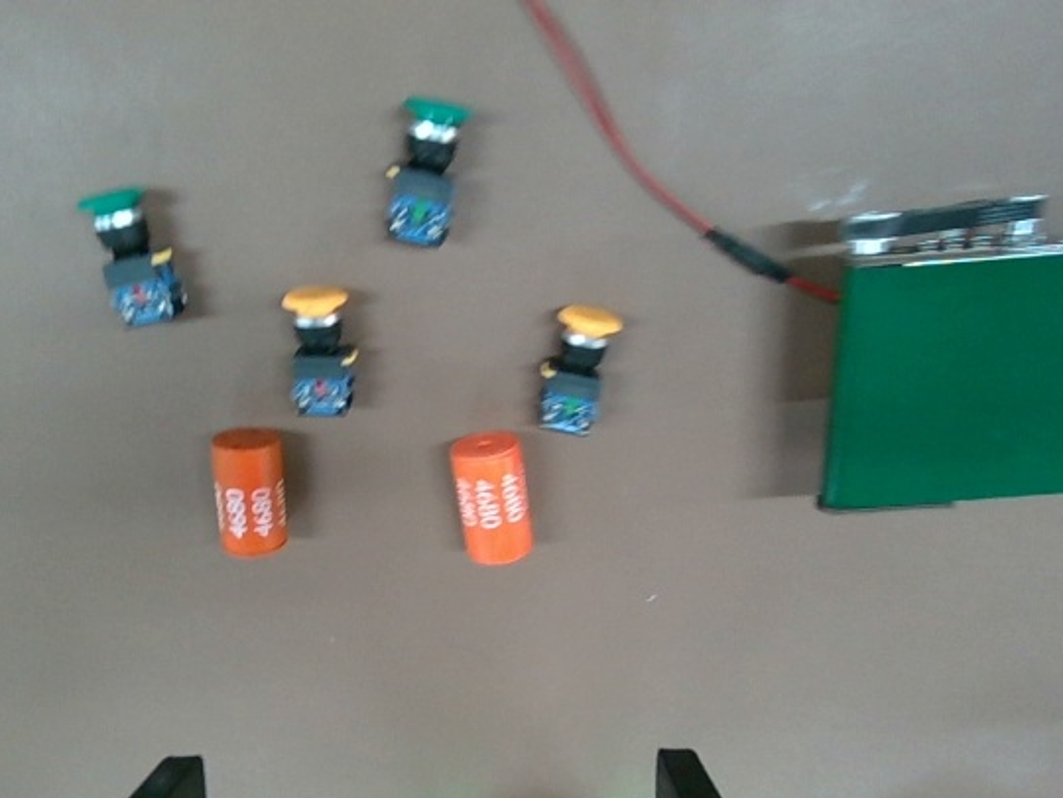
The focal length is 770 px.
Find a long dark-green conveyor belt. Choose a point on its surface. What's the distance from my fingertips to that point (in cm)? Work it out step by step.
Where the fingertips would meet: at (436, 770), depth: about 16.4 cm
Long dark-green conveyor belt: at (971, 385), depth: about 44.1 cm
Forward = object depth - fingertip depth = 44.1 - 16.4 = 27.7 cm
Right of the fingertips: about 29.4 cm
Down from the fingertips: about -11.8 cm
Total distance = sqrt(forward^2 + right^2 + down^2) = sqrt(27.7^2 + 29.4^2 + (-11.8)^2) = 42.1 cm
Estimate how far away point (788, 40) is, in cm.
43.3
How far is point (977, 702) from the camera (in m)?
0.62
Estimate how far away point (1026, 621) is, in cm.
59.0
